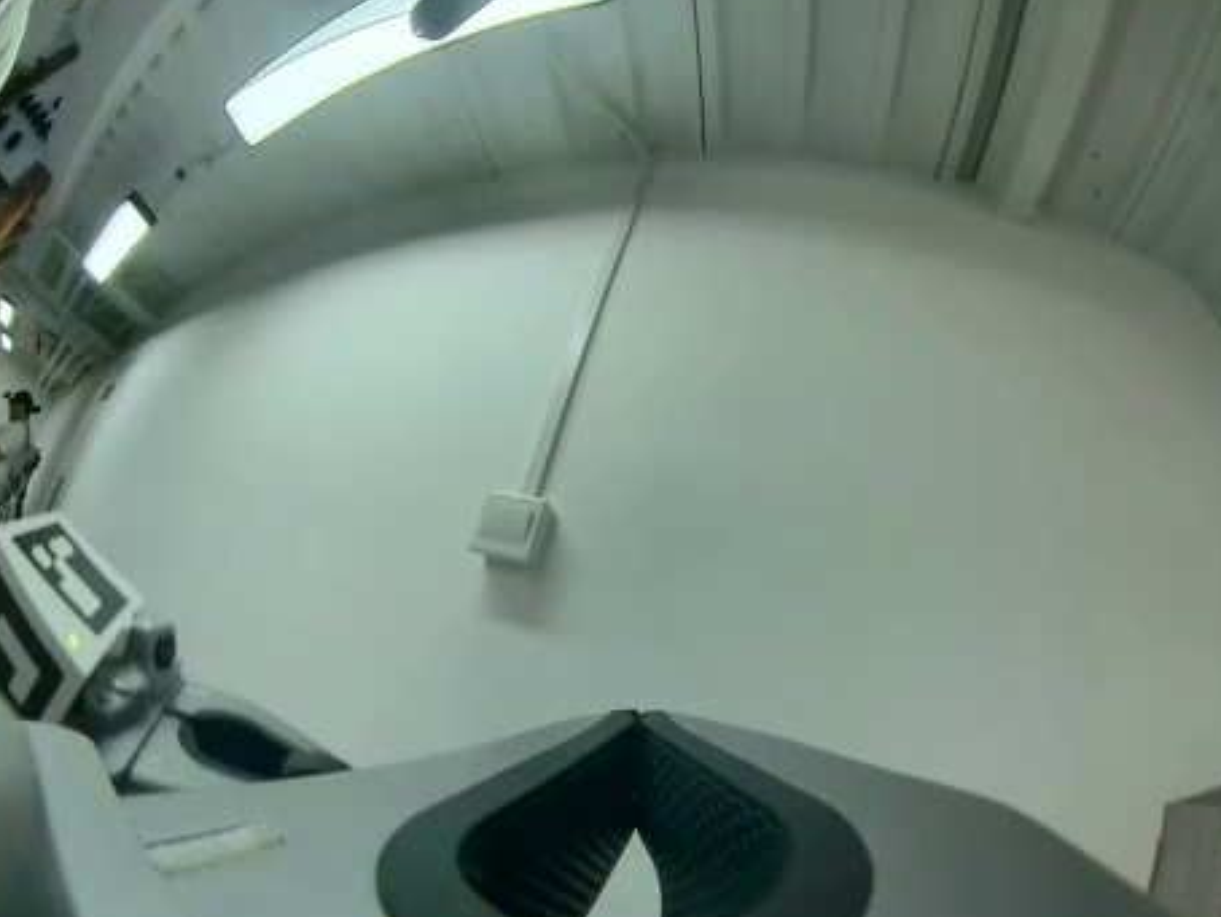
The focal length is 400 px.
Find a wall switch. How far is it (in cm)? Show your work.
Location: (512, 528)
Endpoints: (506, 563), (519, 495)
Span in pixels = sqrt((519 - 506)**2 + (563 - 495)**2) = 69 px
Physical span ~ 8.8 cm
Depth = focal length * physical span / span in pixels = 400 * 8.8 / 69 = 51.0 cm
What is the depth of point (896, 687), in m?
0.402
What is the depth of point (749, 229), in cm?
75.1
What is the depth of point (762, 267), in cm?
69.3
